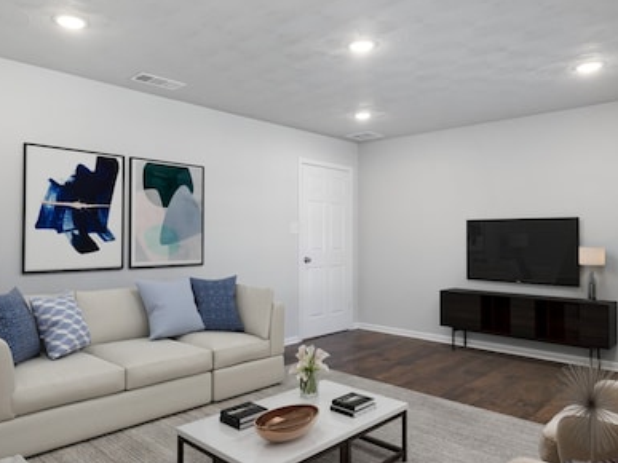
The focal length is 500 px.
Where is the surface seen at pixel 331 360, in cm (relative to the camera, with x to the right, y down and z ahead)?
(21, 131, 510)

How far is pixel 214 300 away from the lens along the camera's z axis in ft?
13.8

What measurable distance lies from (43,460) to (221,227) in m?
2.77

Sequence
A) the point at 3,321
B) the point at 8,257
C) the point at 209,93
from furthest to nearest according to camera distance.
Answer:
the point at 209,93 > the point at 8,257 > the point at 3,321

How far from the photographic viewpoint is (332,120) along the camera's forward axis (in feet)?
18.2

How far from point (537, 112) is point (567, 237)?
1.32m

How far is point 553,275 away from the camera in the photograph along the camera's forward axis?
5.29 m

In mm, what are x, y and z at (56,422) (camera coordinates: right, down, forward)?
(-1487, 1122, 2816)

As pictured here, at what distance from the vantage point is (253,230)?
5.42 metres

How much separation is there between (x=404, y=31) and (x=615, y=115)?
115 inches

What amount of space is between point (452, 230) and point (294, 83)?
2.87 meters

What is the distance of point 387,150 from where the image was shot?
21.6 ft

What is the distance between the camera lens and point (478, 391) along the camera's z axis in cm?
421

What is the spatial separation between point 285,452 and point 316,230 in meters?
4.14

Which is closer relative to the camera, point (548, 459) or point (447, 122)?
point (548, 459)

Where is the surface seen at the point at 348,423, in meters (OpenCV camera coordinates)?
(0.20, 0.98, 2.57)

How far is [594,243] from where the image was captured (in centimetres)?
510

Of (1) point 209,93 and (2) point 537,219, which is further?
(2) point 537,219

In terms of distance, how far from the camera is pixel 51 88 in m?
3.75

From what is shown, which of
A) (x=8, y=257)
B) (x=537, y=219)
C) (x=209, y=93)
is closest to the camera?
(x=8, y=257)

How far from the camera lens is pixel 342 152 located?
6.62m

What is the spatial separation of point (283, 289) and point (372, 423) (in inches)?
126
